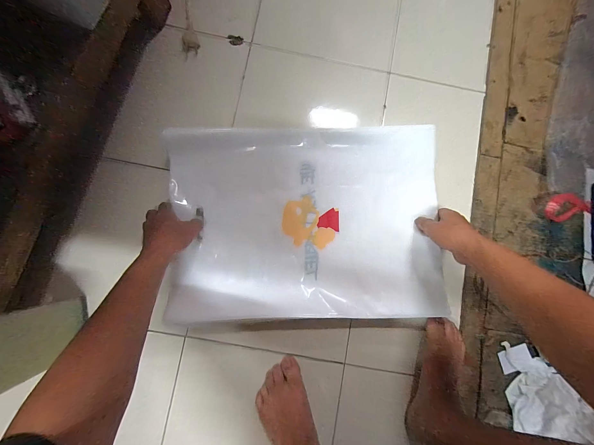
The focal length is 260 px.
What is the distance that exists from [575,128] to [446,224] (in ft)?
1.365

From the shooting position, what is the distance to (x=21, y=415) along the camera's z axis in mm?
205

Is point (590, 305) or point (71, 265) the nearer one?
point (590, 305)

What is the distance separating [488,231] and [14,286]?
2.743ft

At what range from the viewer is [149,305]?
0.331 metres

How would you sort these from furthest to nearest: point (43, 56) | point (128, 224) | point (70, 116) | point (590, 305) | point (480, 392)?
point (128, 224) → point (480, 392) → point (70, 116) → point (43, 56) → point (590, 305)

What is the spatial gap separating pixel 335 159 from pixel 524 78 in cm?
45.3

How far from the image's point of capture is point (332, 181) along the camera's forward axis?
1.628 ft

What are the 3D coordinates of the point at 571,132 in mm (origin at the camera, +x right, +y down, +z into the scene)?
(561, -184, 524)

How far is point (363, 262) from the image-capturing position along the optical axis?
47.9 centimetres

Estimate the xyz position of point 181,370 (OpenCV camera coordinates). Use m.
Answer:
(-0.211, 0.270, 0.466)

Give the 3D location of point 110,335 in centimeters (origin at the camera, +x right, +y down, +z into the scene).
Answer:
(-20.3, 12.3, 27.8)

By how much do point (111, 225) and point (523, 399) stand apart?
0.898 meters

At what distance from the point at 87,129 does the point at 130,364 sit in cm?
42.1

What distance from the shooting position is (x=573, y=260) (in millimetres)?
504

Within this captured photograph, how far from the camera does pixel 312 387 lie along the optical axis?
46.6cm

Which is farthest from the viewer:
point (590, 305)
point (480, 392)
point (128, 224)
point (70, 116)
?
point (128, 224)

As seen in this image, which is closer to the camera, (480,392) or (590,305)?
(590,305)

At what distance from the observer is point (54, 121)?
0.406 m

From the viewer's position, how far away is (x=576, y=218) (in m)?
0.515

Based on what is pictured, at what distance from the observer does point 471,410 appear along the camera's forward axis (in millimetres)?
465

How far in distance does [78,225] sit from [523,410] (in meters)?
0.896

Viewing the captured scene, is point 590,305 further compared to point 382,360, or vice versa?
point 382,360
